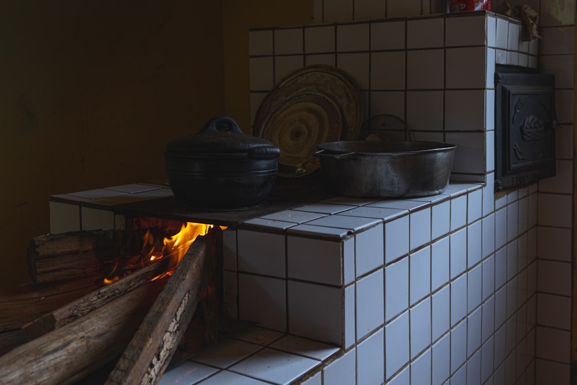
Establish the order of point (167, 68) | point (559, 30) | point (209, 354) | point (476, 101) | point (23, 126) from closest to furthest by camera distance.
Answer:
point (209, 354), point (476, 101), point (559, 30), point (23, 126), point (167, 68)

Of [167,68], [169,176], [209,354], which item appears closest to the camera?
[209,354]

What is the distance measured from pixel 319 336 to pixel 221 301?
0.29 metres

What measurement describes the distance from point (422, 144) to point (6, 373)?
1.43 meters

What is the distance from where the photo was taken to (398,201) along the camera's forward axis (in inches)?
73.0

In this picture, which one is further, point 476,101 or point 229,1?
point 229,1

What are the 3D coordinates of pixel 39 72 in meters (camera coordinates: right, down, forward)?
(-1.17, -0.56, 3.08)

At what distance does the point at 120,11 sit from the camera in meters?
3.41

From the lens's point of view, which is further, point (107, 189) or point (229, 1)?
point (229, 1)

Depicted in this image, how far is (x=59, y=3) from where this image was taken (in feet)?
10.3

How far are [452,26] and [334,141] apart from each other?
0.53 metres

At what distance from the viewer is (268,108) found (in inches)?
95.5

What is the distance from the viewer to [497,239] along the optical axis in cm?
229

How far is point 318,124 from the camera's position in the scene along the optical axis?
2295 millimetres

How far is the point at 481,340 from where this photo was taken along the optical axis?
7.34ft

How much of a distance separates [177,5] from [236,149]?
2.25m

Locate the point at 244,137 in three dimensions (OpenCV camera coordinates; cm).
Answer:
(-12, -15, 175)

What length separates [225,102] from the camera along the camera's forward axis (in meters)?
4.02

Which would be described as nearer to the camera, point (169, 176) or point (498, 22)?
point (169, 176)

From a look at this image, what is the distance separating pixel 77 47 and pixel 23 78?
0.33m

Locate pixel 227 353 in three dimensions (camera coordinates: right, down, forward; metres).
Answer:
(-0.14, 0.36, 1.46)

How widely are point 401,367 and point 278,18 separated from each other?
97.8 inches

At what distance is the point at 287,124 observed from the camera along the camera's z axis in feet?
7.72
